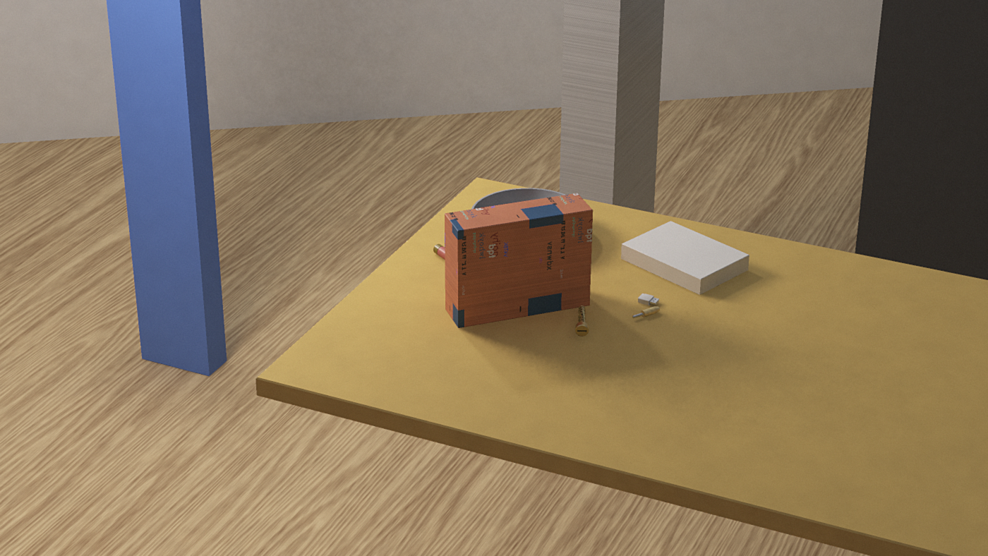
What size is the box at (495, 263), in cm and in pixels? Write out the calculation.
True size ≈ 21.0 cm
Opposite edges: (445, 271), (590, 249)
Size in pixels = √((590 − 445)² + (271 − 249)²) = 147 px
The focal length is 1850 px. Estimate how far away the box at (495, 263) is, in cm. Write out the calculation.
Depth = focal length × true size / size in pixels = 1850 × 21.0 / 147 = 264.3 cm
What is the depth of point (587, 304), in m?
2.674
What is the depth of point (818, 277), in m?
2.756
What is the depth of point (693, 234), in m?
2.819
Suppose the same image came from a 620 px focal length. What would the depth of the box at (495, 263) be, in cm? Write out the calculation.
Depth = focal length × true size / size in pixels = 620 × 21.0 / 147 = 88.6 cm
